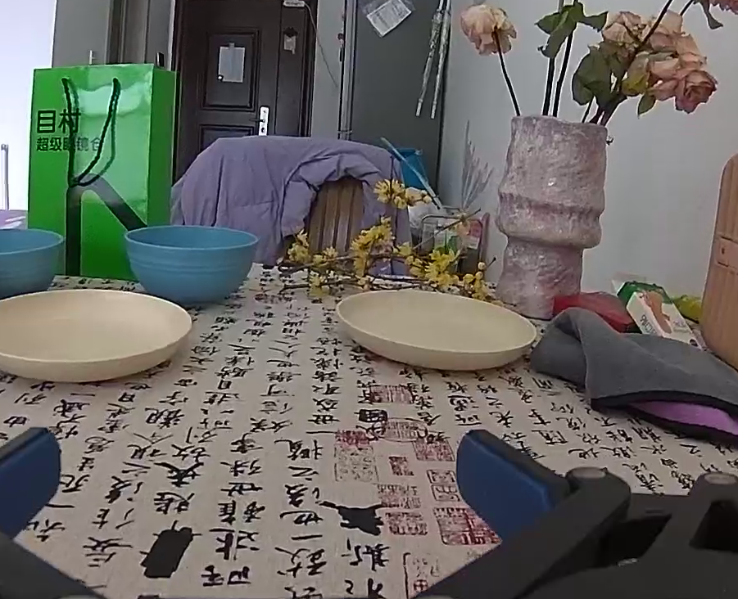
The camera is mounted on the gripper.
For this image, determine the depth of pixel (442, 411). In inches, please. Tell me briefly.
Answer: Pixel (442, 411) sits 17.8 inches from the camera.
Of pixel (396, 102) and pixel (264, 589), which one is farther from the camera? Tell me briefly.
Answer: Between pixel (396, 102) and pixel (264, 589), the one that lies farther from the camera is pixel (396, 102).
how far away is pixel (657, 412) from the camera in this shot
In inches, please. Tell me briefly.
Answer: Pixel (657, 412) sits 17.6 inches from the camera.
